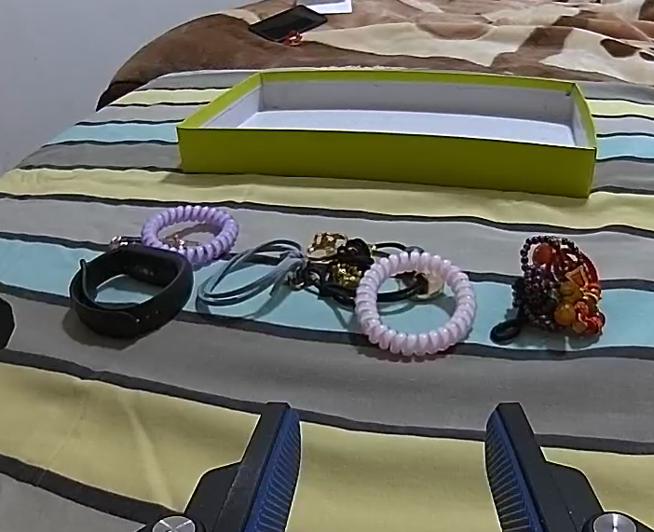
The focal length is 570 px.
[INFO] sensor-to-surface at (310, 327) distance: 24 cm
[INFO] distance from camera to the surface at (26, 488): 18 cm
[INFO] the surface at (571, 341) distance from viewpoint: 22 cm
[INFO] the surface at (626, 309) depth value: 23 cm
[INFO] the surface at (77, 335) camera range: 25 cm
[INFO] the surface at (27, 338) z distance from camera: 25 cm
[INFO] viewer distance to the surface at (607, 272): 26 cm
